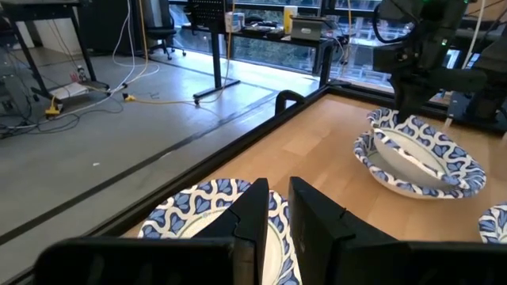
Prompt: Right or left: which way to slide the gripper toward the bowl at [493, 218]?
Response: Confirmed: right.

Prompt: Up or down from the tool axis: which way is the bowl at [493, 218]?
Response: It's down.

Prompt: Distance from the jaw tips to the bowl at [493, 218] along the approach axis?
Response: 150 millimeters forward.

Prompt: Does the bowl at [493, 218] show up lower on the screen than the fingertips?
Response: Yes.

